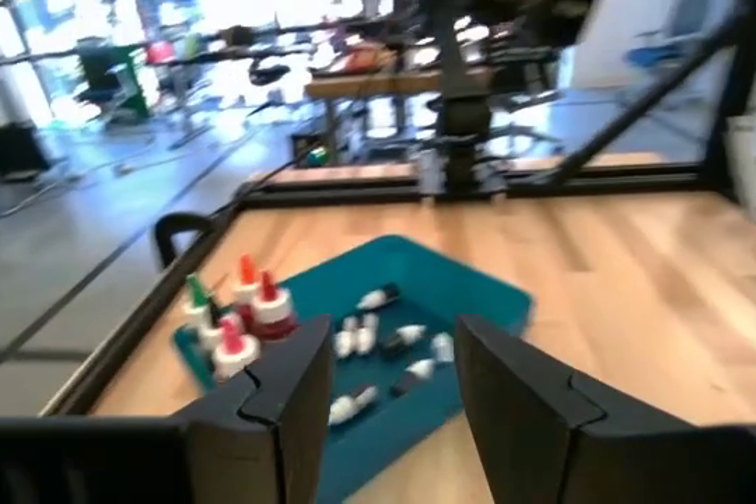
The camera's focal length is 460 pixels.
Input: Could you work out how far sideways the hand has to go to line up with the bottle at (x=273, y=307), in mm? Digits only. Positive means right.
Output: -72
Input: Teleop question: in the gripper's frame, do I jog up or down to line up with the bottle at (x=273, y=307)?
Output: down
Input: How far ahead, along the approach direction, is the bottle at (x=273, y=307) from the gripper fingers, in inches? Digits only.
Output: 8.3
